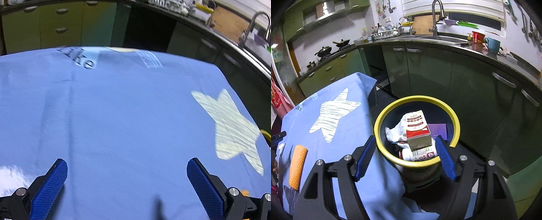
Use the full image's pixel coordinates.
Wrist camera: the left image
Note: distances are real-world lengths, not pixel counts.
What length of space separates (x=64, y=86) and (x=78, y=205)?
17.6 centimetres

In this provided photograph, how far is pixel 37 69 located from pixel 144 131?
218 mm

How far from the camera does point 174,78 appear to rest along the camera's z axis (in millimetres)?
305

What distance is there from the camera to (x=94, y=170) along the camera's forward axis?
141 mm

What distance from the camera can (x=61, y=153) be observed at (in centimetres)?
14.4

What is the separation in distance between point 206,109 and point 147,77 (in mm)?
133

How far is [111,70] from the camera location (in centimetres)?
26.9

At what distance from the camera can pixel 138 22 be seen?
4.186 feet

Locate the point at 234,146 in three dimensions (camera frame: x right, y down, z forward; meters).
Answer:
(0.182, 0.062, 0.219)

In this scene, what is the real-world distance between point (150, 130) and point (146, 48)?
4.193 ft

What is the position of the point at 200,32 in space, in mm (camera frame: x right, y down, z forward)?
(447, -533, 842)

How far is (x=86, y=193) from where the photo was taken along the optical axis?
0.402 ft

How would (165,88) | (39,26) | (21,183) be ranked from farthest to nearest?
(39,26) → (165,88) → (21,183)

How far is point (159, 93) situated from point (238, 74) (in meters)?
0.77

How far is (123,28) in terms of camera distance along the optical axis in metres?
1.47

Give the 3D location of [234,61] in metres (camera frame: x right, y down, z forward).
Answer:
(0.591, -0.299, 0.708)

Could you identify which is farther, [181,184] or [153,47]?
[153,47]

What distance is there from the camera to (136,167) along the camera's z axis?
156 millimetres

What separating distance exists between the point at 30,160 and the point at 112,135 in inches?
4.13

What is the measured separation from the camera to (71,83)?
0.22m

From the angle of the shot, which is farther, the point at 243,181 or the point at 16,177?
the point at 243,181

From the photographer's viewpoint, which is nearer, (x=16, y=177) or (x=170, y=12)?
(x=16, y=177)

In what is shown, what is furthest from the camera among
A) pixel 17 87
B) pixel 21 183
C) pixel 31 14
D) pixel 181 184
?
pixel 31 14
